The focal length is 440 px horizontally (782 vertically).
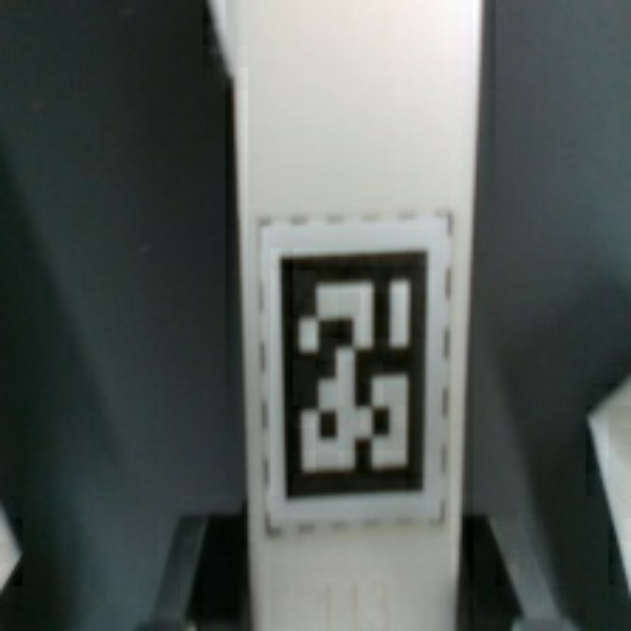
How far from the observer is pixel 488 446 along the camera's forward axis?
12.2cm

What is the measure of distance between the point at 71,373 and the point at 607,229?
13.9 cm

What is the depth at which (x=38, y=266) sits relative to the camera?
0.11m

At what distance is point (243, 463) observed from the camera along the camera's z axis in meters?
0.12

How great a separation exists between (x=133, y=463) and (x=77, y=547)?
0.86 inches

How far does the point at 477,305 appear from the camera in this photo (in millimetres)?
116

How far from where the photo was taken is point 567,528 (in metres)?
0.13

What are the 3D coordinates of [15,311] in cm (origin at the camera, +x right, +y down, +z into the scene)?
(-7.7, 0.0, 11.2)

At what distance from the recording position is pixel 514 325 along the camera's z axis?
0.384 feet

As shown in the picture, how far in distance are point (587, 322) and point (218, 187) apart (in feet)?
0.32

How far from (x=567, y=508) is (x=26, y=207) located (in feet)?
0.49

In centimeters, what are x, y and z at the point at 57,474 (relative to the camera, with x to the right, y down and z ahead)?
(-7.0, 2.5, 11.9)

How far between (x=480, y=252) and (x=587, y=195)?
28 mm

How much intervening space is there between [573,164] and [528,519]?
5.6 centimetres

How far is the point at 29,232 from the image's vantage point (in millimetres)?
110

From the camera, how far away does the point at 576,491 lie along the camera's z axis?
0.12 metres

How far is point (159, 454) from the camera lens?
0.391ft

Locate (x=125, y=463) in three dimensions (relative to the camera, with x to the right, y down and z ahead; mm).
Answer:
(-52, 23, 119)
